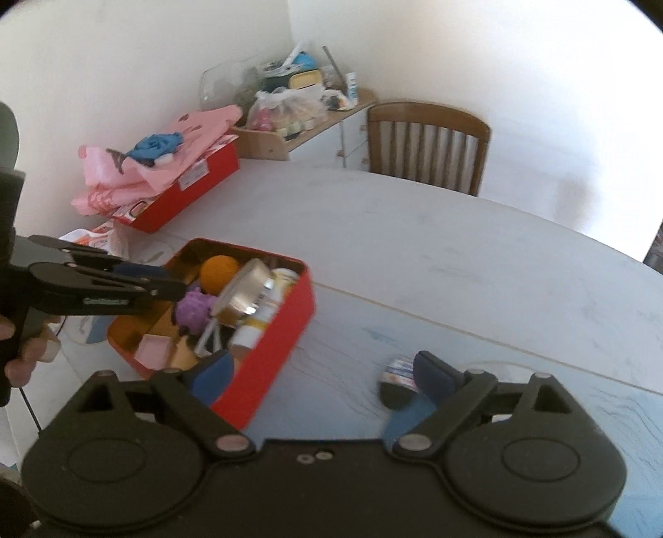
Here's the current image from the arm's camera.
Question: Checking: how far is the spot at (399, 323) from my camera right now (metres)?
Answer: ~0.334m

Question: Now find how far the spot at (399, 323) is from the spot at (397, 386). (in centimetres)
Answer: ~8.7cm

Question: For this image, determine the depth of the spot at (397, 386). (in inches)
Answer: ~10.4in

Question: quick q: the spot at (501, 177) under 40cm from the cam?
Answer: no

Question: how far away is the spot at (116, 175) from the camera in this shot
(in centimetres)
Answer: ~41.4cm

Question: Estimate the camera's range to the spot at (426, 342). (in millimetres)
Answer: ~311mm

